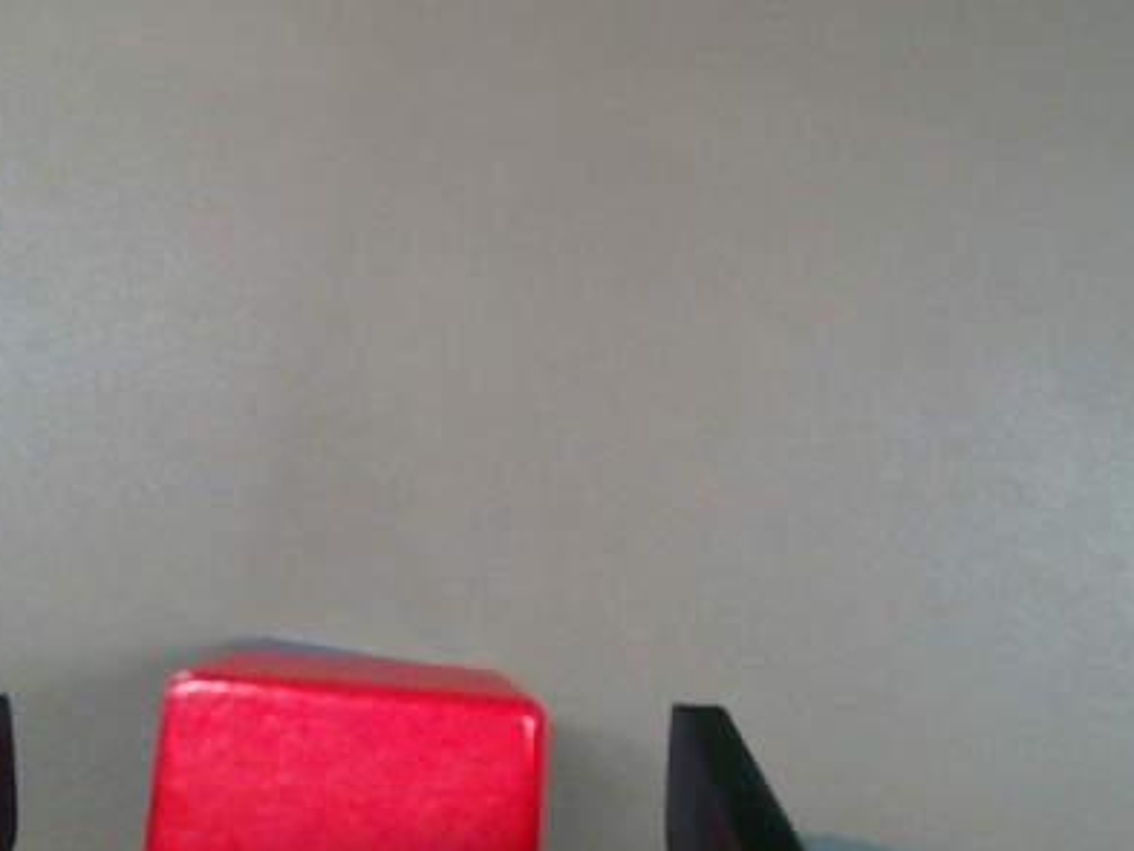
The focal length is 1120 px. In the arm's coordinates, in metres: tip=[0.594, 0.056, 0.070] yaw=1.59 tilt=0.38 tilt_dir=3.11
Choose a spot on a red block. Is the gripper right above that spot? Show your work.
Red block: pixel (344, 806)
Where the gripper would land: (353, 730)
Gap right in the picture ≈ -0.001 m
Gap up in the picture ≈ -0.011 m
Picture right, in the arm's axes = (cos(yaw), sin(yaw)) = (cos(1.59), sin(1.59)) = (-0.019, 1.000)
Picture up, in the arm's axes = (-sin(yaw), cos(yaw)) = (-1.000, -0.019)
Move = gap right × picture right + gap up × picture up = -0.001 × (-0.019, 1.000) + (-0.011) × (-1.000, -0.019) = (0.011, -0.001) m
New position = tip + move = (0.594, 0.056) + (0.011, -0.001) = (0.605, 0.055) m
Length of the move = √(0.011² + (-0.001)²) = 0.011 m
Lined up (within 0.02 m)? 0.011 < 0.02, so yes
